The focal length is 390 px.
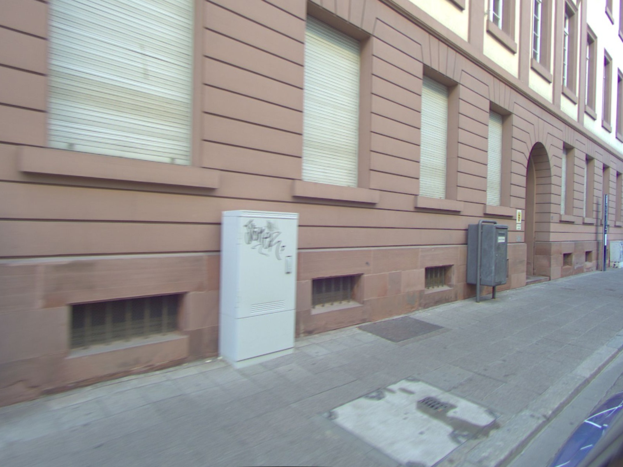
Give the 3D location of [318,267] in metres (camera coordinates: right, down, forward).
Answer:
(0.08, 0.41, 4.90)

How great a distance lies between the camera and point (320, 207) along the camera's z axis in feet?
16.3

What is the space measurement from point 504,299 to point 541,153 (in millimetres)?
5817

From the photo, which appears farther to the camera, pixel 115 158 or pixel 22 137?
pixel 115 158

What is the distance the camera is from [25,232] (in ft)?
9.10

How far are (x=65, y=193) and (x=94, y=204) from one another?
221 millimetres

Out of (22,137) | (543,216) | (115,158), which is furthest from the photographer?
(543,216)

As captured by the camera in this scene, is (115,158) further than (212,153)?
No

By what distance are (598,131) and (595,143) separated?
19.9 inches

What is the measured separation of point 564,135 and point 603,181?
16.9 ft

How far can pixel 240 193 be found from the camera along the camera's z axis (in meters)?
4.11

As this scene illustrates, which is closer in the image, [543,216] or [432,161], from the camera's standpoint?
[432,161]

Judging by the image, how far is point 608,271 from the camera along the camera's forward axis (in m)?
14.4

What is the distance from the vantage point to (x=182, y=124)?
3.88m

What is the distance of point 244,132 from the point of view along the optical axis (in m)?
4.15

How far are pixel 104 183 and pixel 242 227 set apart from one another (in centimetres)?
126

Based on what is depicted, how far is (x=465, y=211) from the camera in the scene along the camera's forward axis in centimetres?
776

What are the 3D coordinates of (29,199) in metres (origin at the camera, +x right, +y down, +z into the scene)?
(-2.14, -0.25, 2.79)

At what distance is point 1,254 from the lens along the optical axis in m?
2.69

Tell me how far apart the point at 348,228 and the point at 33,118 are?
12.3 feet

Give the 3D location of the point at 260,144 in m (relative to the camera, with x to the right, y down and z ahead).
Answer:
(-0.58, -0.96, 4.29)

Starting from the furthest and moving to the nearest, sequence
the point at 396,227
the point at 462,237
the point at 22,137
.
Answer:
the point at 462,237 → the point at 396,227 → the point at 22,137

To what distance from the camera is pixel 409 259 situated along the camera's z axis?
6.34 meters
